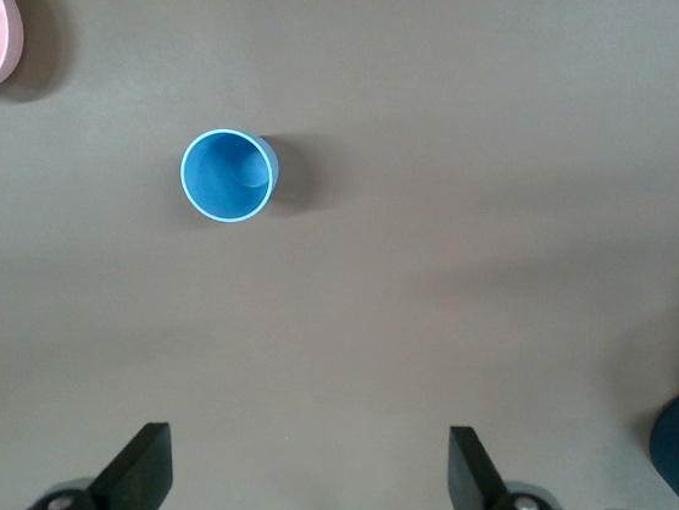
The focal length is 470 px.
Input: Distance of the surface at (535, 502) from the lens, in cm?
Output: Around 10.3 cm
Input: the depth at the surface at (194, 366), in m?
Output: Around 0.575 m
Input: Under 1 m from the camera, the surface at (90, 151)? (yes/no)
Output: Yes
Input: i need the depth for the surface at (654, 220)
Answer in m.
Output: Around 0.507 m
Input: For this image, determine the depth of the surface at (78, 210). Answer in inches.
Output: Around 20.6 in
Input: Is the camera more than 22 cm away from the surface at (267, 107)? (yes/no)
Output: Yes
